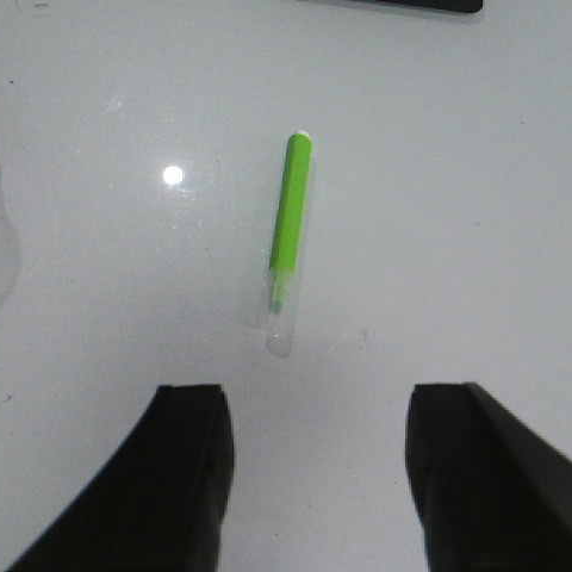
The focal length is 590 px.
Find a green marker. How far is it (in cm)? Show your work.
Pixel: (286, 247)
Endpoints: (276, 340), (298, 132)
Span in the image = sqrt((298 - 276)^2 + (340 - 132)^2) = 209 px
True span ≈ 13.4 cm
Depth = focal length * true span / span in the image = 590 * 13.4 / 209 = 37.8 cm
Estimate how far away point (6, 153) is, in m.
0.380
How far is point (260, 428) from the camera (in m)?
0.323
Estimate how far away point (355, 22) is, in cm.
43.1
